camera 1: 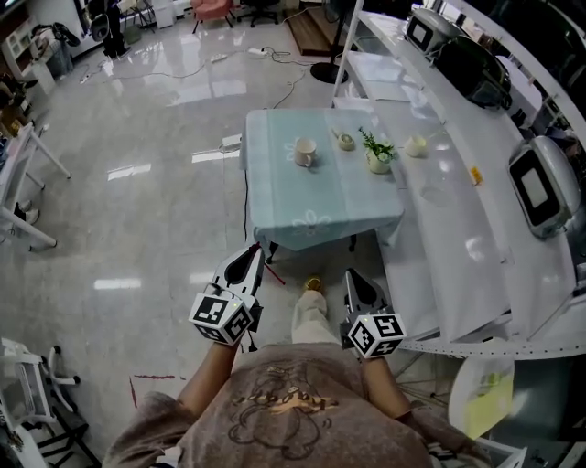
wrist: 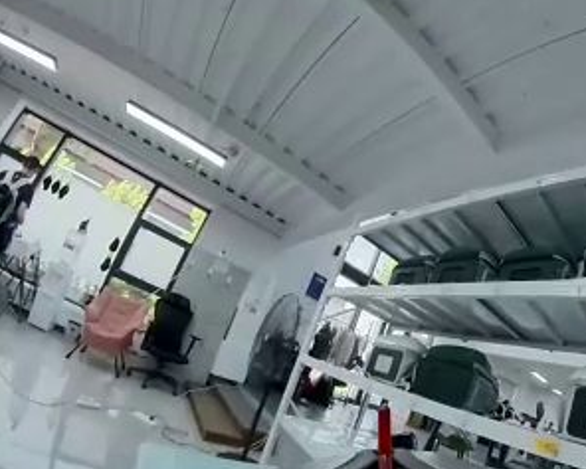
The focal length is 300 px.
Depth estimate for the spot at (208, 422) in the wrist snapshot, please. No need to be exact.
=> 8ft
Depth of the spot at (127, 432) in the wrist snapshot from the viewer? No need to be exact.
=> 6ft
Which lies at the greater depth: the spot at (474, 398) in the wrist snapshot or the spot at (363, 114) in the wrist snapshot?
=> the spot at (363, 114) in the wrist snapshot
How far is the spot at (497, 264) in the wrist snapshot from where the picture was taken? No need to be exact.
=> 3ft
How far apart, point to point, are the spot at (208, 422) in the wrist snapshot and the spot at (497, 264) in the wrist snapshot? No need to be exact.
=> 9ft
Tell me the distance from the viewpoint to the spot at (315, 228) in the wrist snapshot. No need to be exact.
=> 14ft
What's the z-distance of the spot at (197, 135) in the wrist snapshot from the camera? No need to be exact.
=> 13ft
